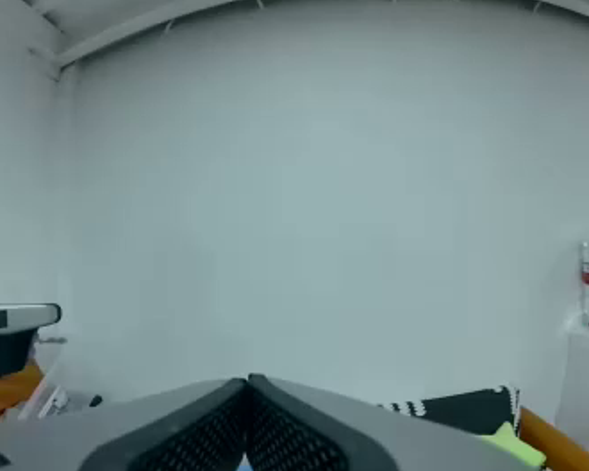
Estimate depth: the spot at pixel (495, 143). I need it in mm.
It's 1159 millimetres away.
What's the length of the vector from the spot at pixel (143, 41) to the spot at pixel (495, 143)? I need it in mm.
Close to 2114 millimetres.
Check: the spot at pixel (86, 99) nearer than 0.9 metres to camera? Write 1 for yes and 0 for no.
0
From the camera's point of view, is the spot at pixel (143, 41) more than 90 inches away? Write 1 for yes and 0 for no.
0
